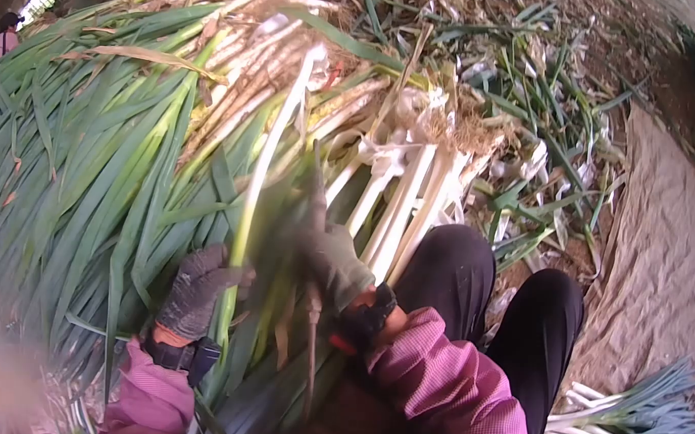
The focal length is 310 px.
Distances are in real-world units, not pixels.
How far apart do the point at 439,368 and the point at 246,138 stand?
0.42 m

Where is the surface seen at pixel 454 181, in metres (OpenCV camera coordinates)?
(0.169, -0.053, 0.469)

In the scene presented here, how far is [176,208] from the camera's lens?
1.404 feet

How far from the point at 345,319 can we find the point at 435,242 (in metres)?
0.18

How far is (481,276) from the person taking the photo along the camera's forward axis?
410 millimetres

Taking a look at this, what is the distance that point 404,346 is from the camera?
300 mm

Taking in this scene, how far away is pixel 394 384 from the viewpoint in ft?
1.05

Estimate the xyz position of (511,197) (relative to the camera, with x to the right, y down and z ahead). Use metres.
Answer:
(0.454, -0.044, 0.776)

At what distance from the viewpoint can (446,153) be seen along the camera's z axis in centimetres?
48.3

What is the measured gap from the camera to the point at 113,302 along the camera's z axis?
348mm

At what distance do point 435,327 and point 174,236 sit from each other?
375 mm

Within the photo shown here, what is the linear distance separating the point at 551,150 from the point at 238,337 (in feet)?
3.14

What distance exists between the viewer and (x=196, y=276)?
1.077ft

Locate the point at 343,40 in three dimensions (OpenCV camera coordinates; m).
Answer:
(0.003, -0.350, 0.553)

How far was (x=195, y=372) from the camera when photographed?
34.1cm

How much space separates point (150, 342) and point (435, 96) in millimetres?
594

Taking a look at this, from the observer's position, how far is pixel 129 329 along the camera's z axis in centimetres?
37.1

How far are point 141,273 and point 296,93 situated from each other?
33.7 cm
